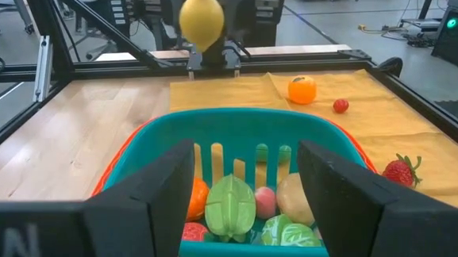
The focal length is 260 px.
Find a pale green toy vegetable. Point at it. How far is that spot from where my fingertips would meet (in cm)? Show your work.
Where the fingertips would meet: at (246, 160), depth: about 10.9 cm
Pale green toy vegetable: at (231, 208), depth: about 24.8 cm
Ahead = object depth - fingertip depth = 24.8 - 10.9 = 13.9 cm
Right of the fingertips: about 0.0 cm
Down from the fingertips: about 7.0 cm
Straight-line distance = sqrt(ahead^2 + right^2 + down^2) = sqrt(13.9^2 + 0.0^2 + 7.0^2) = 15.6 cm
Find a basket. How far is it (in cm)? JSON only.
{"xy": [240, 128], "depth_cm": 29.4}
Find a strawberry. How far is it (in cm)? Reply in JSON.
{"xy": [398, 172], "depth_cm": 31.6}
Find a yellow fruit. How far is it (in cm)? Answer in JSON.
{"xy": [201, 13], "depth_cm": 23.5}
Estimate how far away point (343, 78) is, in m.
0.574
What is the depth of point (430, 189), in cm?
30.8
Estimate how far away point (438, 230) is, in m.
0.047
